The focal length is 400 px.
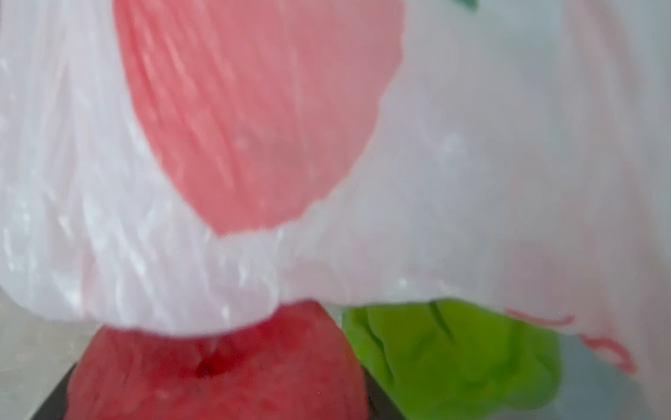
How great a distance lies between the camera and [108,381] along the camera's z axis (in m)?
0.07

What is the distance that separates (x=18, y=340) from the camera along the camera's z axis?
6.03 inches

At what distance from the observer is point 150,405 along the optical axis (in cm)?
6.4

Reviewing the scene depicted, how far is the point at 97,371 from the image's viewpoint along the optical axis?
0.221 ft

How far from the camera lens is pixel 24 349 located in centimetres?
15.4
